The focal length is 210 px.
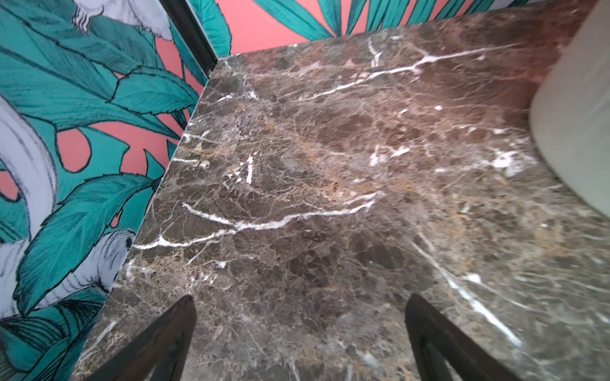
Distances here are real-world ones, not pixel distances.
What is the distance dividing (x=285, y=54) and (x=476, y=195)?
339 mm

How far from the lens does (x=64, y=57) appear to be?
24.2cm

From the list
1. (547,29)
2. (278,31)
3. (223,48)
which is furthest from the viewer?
(223,48)

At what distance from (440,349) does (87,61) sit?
1.350 feet

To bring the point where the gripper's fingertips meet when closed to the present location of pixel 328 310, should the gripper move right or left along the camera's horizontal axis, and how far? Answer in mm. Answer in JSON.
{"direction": "right", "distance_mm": 24}

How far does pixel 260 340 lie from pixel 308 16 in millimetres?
448

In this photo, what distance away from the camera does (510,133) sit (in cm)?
21.3

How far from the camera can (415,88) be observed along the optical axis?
0.270 meters

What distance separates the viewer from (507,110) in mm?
225

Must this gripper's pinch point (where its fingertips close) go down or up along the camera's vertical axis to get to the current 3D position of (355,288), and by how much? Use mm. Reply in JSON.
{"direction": "down", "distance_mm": 32}

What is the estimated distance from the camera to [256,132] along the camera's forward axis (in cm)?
29.8

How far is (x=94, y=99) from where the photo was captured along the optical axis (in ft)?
0.884

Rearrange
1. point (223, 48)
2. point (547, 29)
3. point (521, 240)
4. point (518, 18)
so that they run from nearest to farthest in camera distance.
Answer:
point (521, 240) → point (547, 29) → point (518, 18) → point (223, 48)

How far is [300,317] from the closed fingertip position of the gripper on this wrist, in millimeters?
102

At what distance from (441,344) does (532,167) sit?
0.211 metres

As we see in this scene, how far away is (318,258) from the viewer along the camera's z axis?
20.0 cm

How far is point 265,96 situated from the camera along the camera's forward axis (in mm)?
332

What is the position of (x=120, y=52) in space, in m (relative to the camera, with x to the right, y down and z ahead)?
(-0.250, -0.173, 0.298)

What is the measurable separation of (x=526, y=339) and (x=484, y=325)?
23 millimetres

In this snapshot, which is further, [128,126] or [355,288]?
[128,126]

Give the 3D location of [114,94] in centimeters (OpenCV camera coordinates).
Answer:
(-25.2, -11.5, 29.0)

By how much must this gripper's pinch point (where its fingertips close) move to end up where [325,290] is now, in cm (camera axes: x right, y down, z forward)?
(2.2, 3.6, 9.2)

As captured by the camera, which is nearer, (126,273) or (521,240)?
(521,240)

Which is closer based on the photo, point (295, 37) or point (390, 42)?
point (390, 42)

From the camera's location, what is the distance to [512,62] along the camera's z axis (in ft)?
0.828

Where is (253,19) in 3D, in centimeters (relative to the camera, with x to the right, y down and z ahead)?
(-8.4, -28.2, 39.0)

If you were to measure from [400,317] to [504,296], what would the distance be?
76mm
